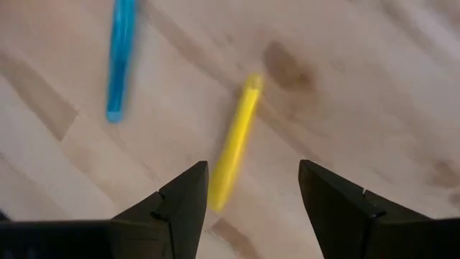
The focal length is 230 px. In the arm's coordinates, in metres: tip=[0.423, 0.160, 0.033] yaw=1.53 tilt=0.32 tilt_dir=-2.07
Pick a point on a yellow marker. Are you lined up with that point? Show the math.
Yellow marker: pixel (224, 175)
Where the gripper would land: (268, 146)
Gap right in the picture ~ -0.024 m
Gap up in the picture ~ -0.018 m
Picture right, in the arm's axes = (cos(yaw), sin(yaw)) = (cos(1.53), sin(1.53)) = (0.041, 0.999)
Picture up, in the arm's axes = (-sin(yaw), cos(yaw)) = (-0.999, 0.041)
Move = gap right * picture right + gap up * picture up = -0.024 * (0.041, 0.999) + (-0.018) * (-0.999, 0.041) = (0.017, -0.025) m
Target = tip + move = (0.423, 0.160) + (0.017, -0.025) = (0.440, 0.135) m
Length of the move = sqrt(0.017**2 + (-0.025)**2) = 0.030 m
Lined up (within 0.02 m)? 0.030 >= 0.02, so no
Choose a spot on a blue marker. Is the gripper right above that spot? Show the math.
Blue marker: pixel (126, 14)
Where the gripper would land: (268, 146)
Gap right in the picture ~ -0.085 m
Gap up in the picture ~ 0.079 m
Picture right, in the arm's axes = (cos(yaw), sin(yaw)) = (cos(1.53), sin(1.53)) = (0.041, 0.999)
Picture up, in the arm's axes = (-sin(yaw), cos(yaw)) = (-0.999, 0.041)
Move = gap right * picture right + gap up * picture up = -0.085 * (0.041, 0.999) + 0.079 * (-0.999, 0.041) = (-0.082, -0.082) m
Target = tip + move = (0.423, 0.160) + (-0.082, -0.082) = (0.341, 0.078) m
Length of the move = sqrt((-0.082)**2 + (-0.082)**2) = 0.116 m
Lined up (within 0.02 m)? 0.116 >= 0.02, so no
